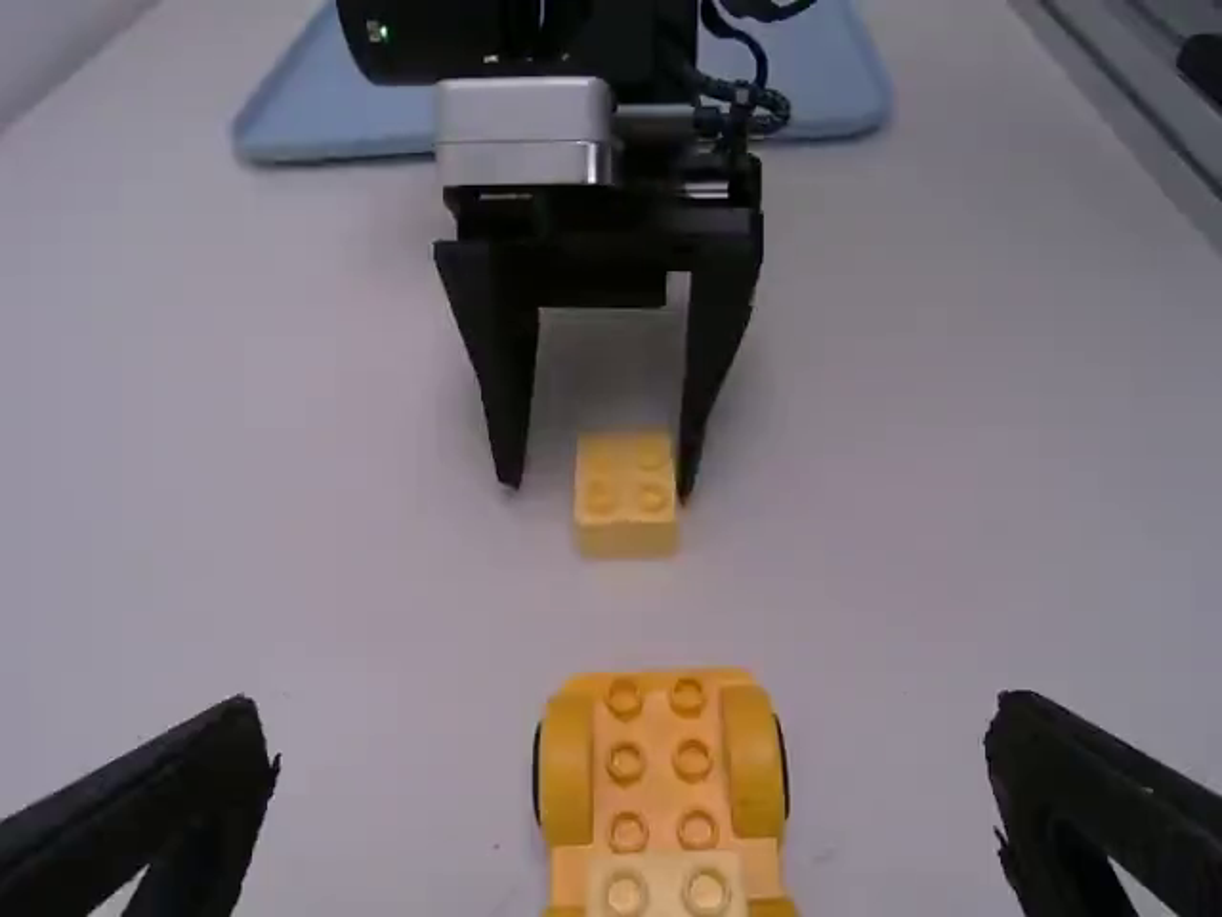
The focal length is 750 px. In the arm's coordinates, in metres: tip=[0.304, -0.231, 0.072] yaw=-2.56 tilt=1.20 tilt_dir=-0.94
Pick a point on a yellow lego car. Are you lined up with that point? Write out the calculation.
Yellow lego car: pixel (659, 765)
Where the gripper would land if it went straight down: (676, 892)
Offset right in the picture ≈ -0.003 m
Offset up in the picture ≈ 0.030 m
Picture right, in the arm's axes = (cos(yaw), sin(yaw)) = (cos(-2.56), sin(-2.56)) = (-0.836, -0.549)
Picture up, in the arm's axes = (-sin(yaw), cos(yaw)) = (0.549, -0.836)
Move = offset right × picture right + offset up × picture up = -0.003 × (-0.836, -0.549) + 0.030 × (0.549, -0.836) = (0.019, -0.023) m
New position = tip + move = (0.304, -0.231) + (0.019, -0.023) = (0.323, -0.254) m
Distance to move = √(0.019² + (-0.023)²) = 0.030 m
Lined up (within 0.02 m)? 0.030 ≥ 0.02, so no
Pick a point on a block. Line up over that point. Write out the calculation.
Block: pixel (625, 505)
Where the gripper would land if it went straight down: (676, 892)
Offset right in the picture ≈ -0.012 m
Offset up in the picture ≈ 0.109 m
Picture right, in the arm's axes = (cos(yaw), sin(yaw)) = (cos(-2.56), sin(-2.56)) = (-0.836, -0.549)
Picture up, in the arm's axes = (-sin(yaw), cos(yaw)) = (0.549, -0.836)
Move = offset right × picture right + offset up × picture up = -0.012 × (-0.836, -0.549) + 0.109 × (0.549, -0.836) = (0.070, -0.085) m
New position = tip + move = (0.304, -0.231) + (0.070, -0.085) = (0.374, -0.316) m
Distance to move = √(0.070² + (-0.085)²) = 0.110 m
Lined up to begin with (within 0.02 m)? 0.110 ≥ 0.02, so no
